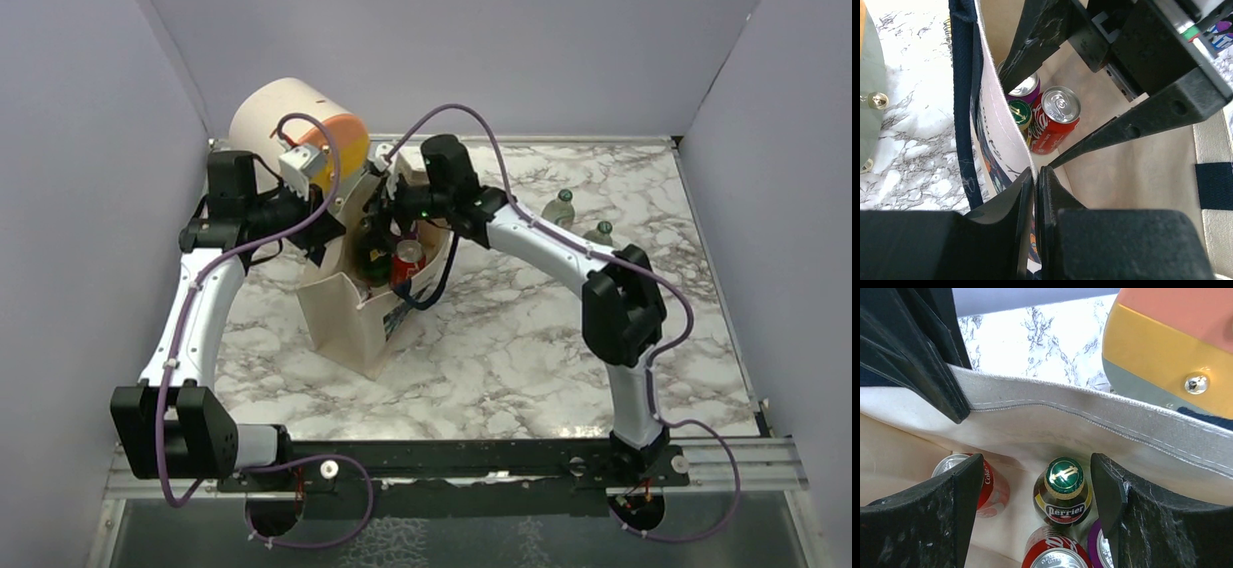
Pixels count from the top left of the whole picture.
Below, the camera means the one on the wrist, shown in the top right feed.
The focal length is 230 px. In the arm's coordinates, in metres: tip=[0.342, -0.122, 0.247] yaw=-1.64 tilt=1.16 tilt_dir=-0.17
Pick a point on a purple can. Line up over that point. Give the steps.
Purple can: at (1025, 87)
Where the gripper would land: (1009, 192)
Gap right in the picture ≈ 0.005 m
Gap up in the picture ≈ 0.121 m
Picture right, in the arm's axes = (cos(yaw), sin(yaw)) = (cos(-1.64), sin(-1.64)) = (-0.069, -0.998)
Picture up, in the arm's axes = (-sin(yaw), cos(yaw)) = (0.998, -0.069)
Move = gap right × picture right + gap up × picture up = 0.005 × (-0.069, -0.998) + 0.121 × (0.998, -0.069) = (0.120, -0.013) m
New position = tip + move = (0.342, -0.122) + (0.120, -0.013) = (0.462, -0.135) m
Length of the move = √(0.120² + (-0.013)²) = 0.121 m
Lined up before moving (within 0.02 m)? 0.121 ≥ 0.02, so no
